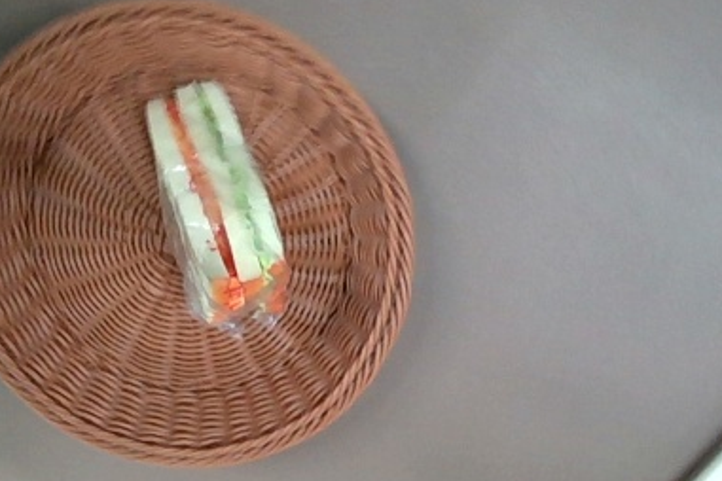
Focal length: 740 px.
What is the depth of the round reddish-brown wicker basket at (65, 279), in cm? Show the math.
Actual span ≈ 28.9 cm
Edge pixels: (177, 0), (177, 464)
Span in pixels = 464 − 0 = 464 px
Distance = focal length × actual span ÷ span in pixels = 740 × 28.9 ÷ 464 = 46.1 cm
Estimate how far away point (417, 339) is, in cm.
51.1
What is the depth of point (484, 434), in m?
0.530
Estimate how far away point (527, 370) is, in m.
0.513
